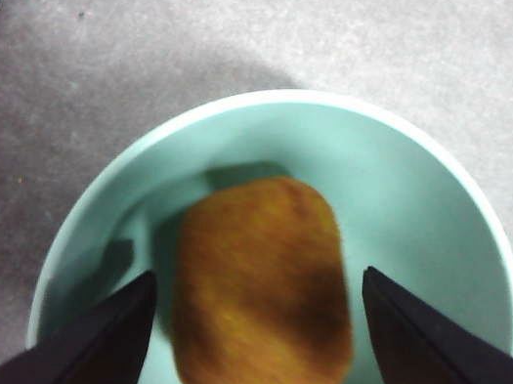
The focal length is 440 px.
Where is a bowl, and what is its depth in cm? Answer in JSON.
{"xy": [410, 195], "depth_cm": 13.2}
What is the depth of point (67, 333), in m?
0.088
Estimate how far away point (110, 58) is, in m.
0.156
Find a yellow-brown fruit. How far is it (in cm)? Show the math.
Pixel: (262, 295)
Edges: (174, 292), (347, 292)
Span in the image = 347 − 174 = 173 px
Physical span ≈ 4.8 cm
Distance from the camera = focal length × physical span ÷ span in the image = 440 × 4.8 ÷ 173 = 12.2 cm
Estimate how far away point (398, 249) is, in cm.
14.8
